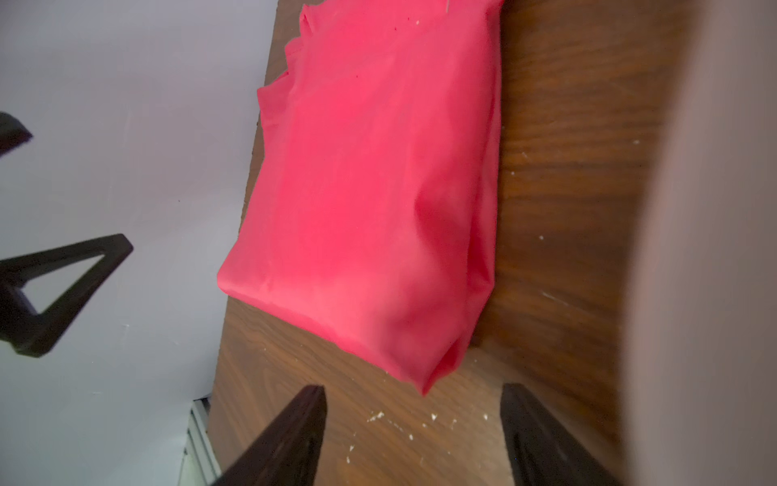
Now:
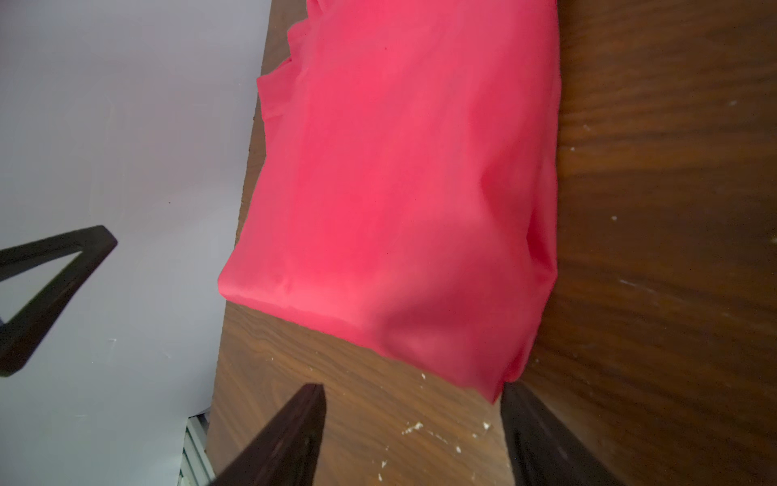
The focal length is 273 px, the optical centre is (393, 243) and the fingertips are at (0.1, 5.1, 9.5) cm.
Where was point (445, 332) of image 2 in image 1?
[384, 333]
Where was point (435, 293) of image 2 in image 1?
[376, 300]
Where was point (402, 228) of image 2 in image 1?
[356, 243]
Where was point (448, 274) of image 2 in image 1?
[387, 285]
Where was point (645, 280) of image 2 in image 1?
[562, 295]
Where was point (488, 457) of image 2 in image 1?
[434, 445]
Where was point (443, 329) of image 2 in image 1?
[382, 331]
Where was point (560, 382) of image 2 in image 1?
[492, 381]
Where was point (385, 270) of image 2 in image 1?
[344, 276]
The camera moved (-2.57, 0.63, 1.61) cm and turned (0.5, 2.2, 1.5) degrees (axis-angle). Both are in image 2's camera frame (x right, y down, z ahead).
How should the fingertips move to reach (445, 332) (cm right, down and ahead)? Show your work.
Match in image 1: (384, 333)
Lens distortion: small
With the camera's turn undone = (384, 333) rotated by (-0.5, -2.2, -1.5) degrees = (376, 336)
Disparity in x = 376 - 445 = -69 px
Pixels from centre = 376 - 393 = -17 px
Depth = (focal length * move right - pixels from centre * move ahead) / disparity = (273 * (-2.57) - (-17) * 1.61) / (-69) = (-701.61 - (-27.37)) / (-69) = -674.24 / (-69) = 9.8 cm
Right of the camera ~ 1.9 cm
Down from the camera ~ 3.0 cm
Offset = (right, down, depth) - fingertips = (1.9, 3.0, 9.8) - (0.1, 5.1, 9.5) = (1.8, -2.1, 0.3) cm
If I closed now, would that point be between the fingertips? maybe
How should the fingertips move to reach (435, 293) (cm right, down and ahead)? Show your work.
Match in image 1: (376, 300)
Lens distortion: small
With the camera's turn undone = (376, 300) rotated by (-0.5, -2.2, -1.5) degrees = (367, 303)
Disparity in x = 367 - 435 = -68 px
Pixels from centre = 367 - 393 = -26 px
Depth = (focal length * move right - pixels from centre * move ahead) / disparity = (273 * (-2.57) - (-26) * 1.61) / (-68) = (-701.61 - (-41.86)) / (-68) = -659.75 / (-68) = 9.7 cm
Right of the camera ~ 1.5 cm
Down from the camera ~ 1.6 cm
Offset = (right, down, depth) - fingertips = (1.5, 1.6, 9.7) - (0.1, 5.1, 9.5) = (1.4, -3.5, 0.2) cm
If I closed now, would that point be between the fingertips? no
